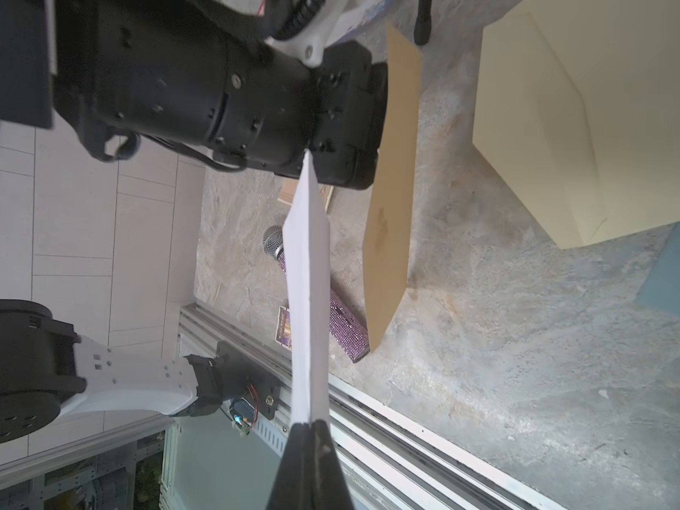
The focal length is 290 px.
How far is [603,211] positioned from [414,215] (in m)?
0.159

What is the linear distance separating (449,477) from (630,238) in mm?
274

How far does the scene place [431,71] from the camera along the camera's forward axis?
0.358 meters

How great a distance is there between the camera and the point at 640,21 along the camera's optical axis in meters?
0.262

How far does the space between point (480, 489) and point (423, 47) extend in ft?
1.521

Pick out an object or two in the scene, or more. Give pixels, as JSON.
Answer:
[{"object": "white letter paper", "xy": [308, 287]}]

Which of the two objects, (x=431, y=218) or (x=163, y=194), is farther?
(x=163, y=194)

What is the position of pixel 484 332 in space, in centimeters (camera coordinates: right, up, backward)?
(14.6, -7.5, -31.0)

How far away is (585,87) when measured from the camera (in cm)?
27.8

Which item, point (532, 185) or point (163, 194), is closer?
point (532, 185)

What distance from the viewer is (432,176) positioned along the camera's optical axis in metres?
0.350

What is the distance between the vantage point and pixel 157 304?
0.678 meters

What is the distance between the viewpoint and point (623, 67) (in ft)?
0.871

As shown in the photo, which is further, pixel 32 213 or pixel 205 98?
pixel 32 213

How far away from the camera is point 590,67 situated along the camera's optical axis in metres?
0.278

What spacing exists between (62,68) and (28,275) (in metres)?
0.640

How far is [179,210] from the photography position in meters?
0.689

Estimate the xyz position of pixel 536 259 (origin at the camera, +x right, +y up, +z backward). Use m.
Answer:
(0.179, -0.005, -0.289)
